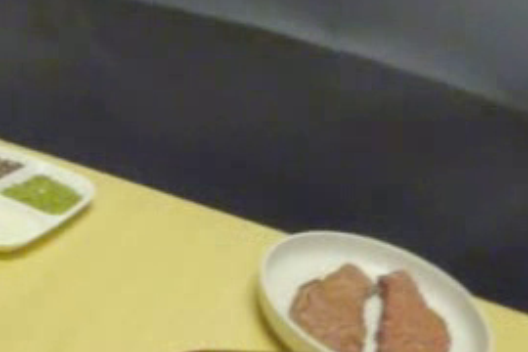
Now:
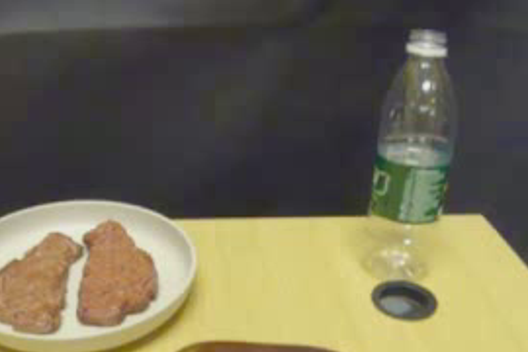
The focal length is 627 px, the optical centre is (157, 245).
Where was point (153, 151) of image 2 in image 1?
[440, 211]
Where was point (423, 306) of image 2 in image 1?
out of view
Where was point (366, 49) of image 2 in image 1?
out of view
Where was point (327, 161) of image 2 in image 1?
out of view
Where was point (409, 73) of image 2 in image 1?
out of view
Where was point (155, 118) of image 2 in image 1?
[456, 181]
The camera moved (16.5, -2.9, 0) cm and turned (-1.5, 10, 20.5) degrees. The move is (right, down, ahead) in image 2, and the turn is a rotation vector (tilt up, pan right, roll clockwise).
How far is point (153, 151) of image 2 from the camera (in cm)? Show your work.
In image 1: (440, 211)
Lens distortion: too large to triangulate
Depth by eye ≈ 68.4 cm
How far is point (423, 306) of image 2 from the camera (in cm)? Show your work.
In image 1: out of view, so can't triangulate
Depth by eye ≈ 47.8 cm
